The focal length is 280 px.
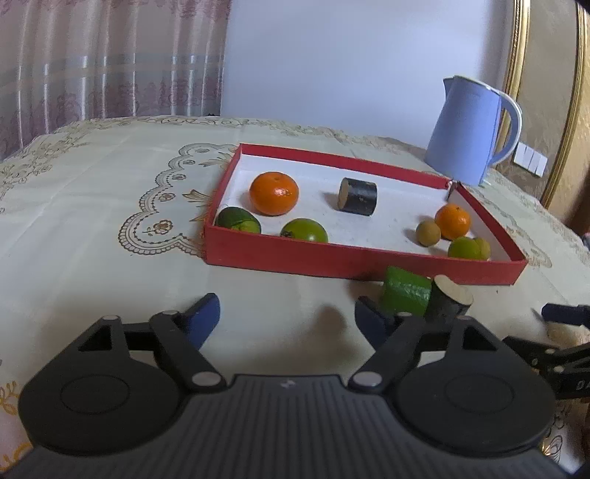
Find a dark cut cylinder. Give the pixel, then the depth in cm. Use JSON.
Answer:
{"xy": [358, 196], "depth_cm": 26.7}

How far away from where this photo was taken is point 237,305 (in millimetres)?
166

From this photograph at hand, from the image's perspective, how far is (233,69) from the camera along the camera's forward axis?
3.675 ft

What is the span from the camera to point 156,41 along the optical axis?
0.72 m

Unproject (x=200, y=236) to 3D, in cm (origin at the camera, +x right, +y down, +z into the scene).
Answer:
(-7.2, 0.2, 21.8)

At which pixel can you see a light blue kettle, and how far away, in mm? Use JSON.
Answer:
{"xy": [465, 133], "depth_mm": 462}

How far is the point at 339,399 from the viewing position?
0.05 meters

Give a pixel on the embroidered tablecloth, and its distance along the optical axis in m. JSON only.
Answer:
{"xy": [92, 221], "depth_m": 0.207}

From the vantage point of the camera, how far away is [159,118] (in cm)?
54.3

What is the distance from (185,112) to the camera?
3.594ft

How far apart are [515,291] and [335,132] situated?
522 mm

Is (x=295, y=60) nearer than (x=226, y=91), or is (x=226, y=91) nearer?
(x=295, y=60)

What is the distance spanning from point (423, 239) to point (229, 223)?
18.5cm

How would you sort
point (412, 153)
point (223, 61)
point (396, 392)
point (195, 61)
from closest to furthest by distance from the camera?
point (396, 392), point (412, 153), point (195, 61), point (223, 61)

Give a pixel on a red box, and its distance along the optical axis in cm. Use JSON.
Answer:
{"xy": [332, 262], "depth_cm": 18.6}

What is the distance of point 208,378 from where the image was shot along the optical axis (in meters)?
0.06

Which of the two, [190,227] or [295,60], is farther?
[295,60]

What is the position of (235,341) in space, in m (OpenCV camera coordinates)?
(-0.030, 0.060, 0.144)

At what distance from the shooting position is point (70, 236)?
0.609ft

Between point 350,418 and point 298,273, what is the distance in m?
0.15

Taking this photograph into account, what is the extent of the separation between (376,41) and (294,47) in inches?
13.90
